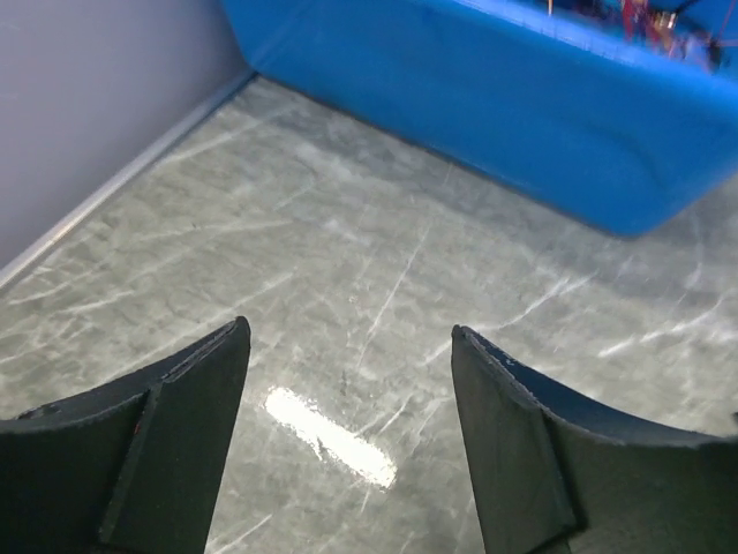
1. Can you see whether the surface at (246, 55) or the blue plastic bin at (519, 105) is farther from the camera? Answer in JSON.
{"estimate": "surface at (246, 55)"}
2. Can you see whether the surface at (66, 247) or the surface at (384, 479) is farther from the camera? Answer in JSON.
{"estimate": "surface at (66, 247)"}
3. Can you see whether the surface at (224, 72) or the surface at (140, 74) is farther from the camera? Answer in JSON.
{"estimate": "surface at (224, 72)"}
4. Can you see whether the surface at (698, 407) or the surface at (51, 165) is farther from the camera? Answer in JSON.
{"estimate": "surface at (51, 165)"}
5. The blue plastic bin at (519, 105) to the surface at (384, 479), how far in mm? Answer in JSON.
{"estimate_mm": 209}
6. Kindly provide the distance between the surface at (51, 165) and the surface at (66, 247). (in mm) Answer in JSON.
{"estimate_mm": 62}
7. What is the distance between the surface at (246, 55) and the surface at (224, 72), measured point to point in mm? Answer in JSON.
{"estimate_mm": 44}
